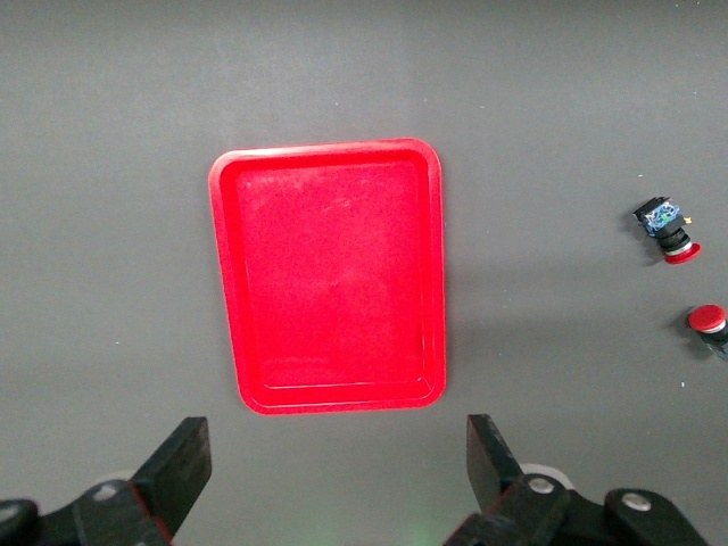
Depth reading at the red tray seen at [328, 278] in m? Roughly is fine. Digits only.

0.56

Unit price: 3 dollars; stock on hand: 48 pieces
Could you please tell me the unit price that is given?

3 dollars

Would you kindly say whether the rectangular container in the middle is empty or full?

The container is empty.

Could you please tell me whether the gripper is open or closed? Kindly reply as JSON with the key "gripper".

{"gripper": "open"}

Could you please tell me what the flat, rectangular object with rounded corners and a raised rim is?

A red tray

